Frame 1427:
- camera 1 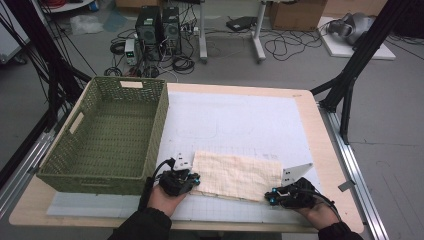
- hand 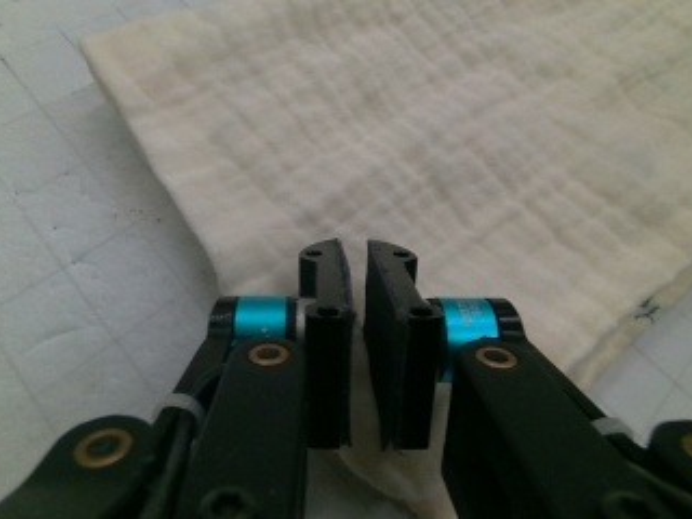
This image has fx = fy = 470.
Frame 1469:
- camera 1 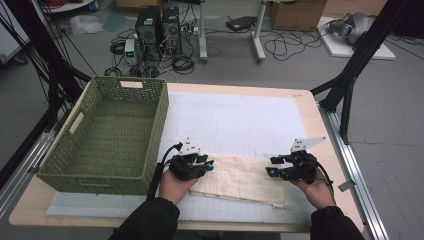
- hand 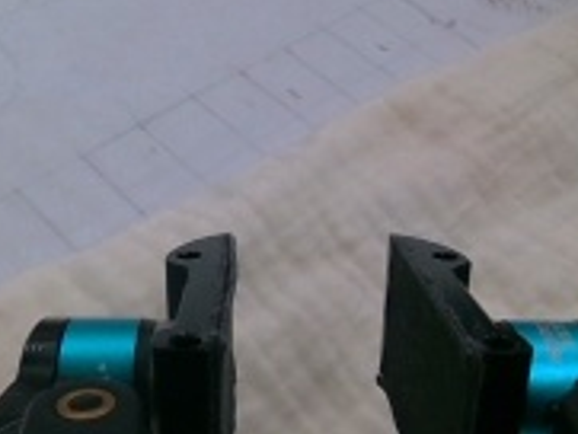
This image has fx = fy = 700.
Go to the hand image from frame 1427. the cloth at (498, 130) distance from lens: 14.9 centimetres
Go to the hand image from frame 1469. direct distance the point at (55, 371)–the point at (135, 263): 7.9 centimetres
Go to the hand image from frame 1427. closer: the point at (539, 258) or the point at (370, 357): the point at (370, 357)
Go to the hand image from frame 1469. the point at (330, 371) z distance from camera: 15.2 centimetres
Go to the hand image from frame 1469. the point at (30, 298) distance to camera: 13.7 centimetres
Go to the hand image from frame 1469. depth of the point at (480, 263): 18.0 centimetres
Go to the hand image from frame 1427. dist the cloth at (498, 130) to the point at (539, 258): 4.8 centimetres
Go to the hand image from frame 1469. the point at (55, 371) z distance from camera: 7.7 centimetres
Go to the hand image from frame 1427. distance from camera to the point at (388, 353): 8.4 centimetres
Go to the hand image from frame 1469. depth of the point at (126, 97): 19.5 centimetres
